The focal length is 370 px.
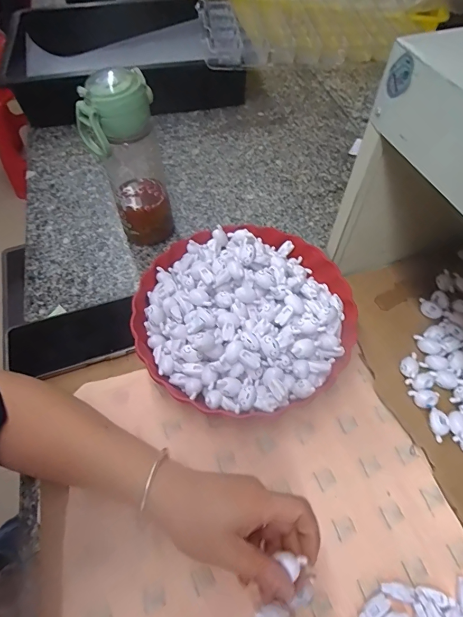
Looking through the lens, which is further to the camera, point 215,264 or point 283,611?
point 215,264

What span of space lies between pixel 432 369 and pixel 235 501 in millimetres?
262

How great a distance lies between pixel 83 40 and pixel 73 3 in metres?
0.068

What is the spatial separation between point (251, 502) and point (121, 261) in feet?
1.203

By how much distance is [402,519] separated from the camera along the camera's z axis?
347mm

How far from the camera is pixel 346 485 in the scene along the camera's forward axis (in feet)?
1.189

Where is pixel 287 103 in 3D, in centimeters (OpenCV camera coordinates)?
(11.2, -40.8, 74.3)

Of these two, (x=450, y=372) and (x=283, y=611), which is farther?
(x=450, y=372)

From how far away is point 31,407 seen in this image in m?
0.308

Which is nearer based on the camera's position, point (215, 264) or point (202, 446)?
point (202, 446)

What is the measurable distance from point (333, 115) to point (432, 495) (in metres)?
0.661

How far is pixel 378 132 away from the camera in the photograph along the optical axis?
0.314 m

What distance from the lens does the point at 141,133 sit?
41.2 cm

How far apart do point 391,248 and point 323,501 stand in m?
0.301

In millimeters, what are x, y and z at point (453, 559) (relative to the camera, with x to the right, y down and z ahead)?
(195, 220, 328)

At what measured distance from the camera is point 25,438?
301 millimetres

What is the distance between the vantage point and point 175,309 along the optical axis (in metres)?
0.407

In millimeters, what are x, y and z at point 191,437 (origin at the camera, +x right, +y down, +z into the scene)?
(-41, 134, 387)

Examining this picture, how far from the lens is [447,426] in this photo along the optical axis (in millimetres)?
367

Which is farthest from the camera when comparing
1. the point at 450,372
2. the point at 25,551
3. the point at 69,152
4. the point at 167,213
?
the point at 69,152

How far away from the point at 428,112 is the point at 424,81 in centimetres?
2.0

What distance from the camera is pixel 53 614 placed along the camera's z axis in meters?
0.306

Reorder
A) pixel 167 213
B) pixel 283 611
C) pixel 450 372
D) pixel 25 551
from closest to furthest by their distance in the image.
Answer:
1. pixel 283 611
2. pixel 25 551
3. pixel 450 372
4. pixel 167 213
